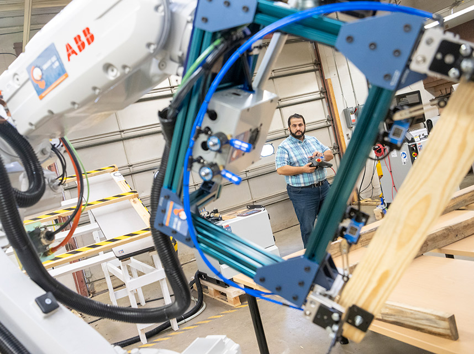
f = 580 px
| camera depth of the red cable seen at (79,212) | 2602 millimetres |
